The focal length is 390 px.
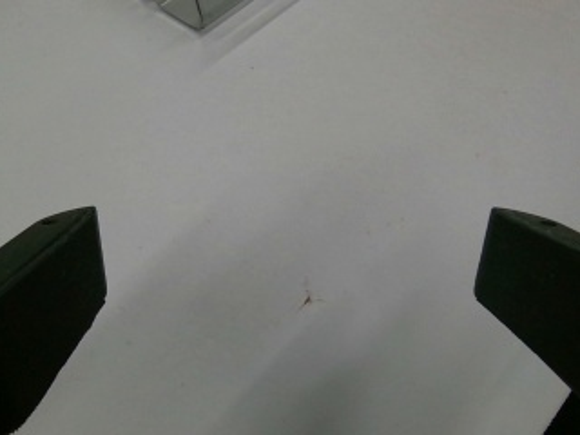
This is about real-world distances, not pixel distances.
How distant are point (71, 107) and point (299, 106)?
0.425 feet

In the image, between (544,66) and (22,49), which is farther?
(22,49)

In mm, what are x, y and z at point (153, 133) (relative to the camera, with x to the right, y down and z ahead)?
(-72, -44, 202)

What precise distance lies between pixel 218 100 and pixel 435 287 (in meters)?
0.142

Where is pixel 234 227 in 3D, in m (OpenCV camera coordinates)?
(-0.025, 0.004, 0.173)

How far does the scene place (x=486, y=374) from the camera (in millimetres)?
141

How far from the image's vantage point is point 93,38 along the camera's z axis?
0.797 feet

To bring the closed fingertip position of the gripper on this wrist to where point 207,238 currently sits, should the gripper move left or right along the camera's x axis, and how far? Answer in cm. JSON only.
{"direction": "left", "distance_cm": 3.8}

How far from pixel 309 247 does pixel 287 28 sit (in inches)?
5.67

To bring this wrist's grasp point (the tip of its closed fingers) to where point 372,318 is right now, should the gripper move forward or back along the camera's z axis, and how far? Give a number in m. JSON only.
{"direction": "forward", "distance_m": 0.040}

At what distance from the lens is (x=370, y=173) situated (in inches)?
7.21

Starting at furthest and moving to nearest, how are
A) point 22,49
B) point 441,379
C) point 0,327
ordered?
point 22,49 > point 441,379 > point 0,327

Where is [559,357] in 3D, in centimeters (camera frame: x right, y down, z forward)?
(5.2, 2.7, 8.0)

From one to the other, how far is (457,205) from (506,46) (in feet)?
0.348

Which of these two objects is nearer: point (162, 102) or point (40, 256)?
point (40, 256)

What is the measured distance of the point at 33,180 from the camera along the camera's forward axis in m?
0.191

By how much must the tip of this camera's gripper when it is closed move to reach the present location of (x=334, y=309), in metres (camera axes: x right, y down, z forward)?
(0.015, 0.033, 0.042)

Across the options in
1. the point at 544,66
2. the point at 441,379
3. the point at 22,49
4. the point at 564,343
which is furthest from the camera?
the point at 22,49

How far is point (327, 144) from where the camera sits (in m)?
0.192

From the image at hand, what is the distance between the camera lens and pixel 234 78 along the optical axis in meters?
0.217

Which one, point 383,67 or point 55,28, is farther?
point 55,28

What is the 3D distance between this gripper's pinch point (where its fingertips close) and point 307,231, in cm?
5.9

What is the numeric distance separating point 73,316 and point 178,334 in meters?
0.080

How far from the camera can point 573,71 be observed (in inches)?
8.11

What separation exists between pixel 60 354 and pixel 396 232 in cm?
13.2

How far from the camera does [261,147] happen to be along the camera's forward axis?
0.634 ft

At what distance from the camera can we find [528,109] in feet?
0.643
